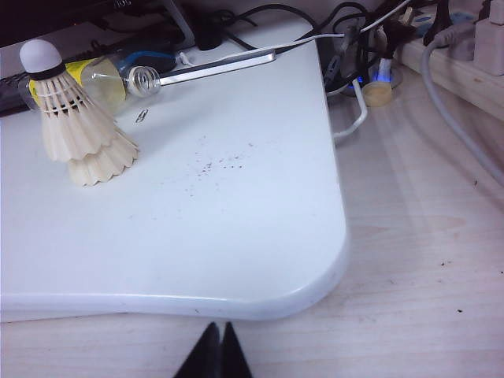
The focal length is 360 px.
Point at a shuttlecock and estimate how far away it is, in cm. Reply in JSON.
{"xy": [81, 135], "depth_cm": 28.2}
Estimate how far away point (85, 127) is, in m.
0.283
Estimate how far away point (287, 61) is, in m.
0.402
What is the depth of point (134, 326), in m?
0.256
